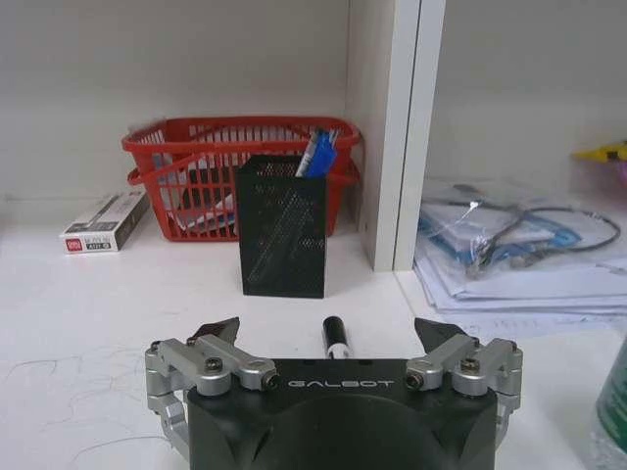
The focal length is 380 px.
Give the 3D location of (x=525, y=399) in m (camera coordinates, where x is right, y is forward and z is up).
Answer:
(0.135, 0.237, -0.101)

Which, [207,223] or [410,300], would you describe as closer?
[410,300]

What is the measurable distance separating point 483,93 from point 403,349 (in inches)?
17.07

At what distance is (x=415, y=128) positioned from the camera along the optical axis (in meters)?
0.32

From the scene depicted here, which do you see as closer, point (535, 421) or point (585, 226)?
point (535, 421)

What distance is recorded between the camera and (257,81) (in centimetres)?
51.5

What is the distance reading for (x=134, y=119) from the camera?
0.53 metres

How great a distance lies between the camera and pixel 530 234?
1.234ft

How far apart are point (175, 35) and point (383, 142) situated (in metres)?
0.33

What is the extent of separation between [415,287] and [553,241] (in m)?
0.16

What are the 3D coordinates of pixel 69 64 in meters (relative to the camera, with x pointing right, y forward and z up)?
(-0.311, 0.493, 0.227)

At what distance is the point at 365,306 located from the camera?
1.067 ft

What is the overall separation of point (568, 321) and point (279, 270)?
237mm

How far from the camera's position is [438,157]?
584 mm

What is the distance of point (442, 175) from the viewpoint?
597 millimetres

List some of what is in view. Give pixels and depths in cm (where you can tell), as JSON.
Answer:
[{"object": "red basket", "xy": [202, 193], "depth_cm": 39.8}, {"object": "black mesh pen cup", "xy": [282, 238]}]

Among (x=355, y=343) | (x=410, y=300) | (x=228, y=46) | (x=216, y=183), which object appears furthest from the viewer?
(x=228, y=46)

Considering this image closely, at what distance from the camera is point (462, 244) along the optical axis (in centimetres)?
35.6
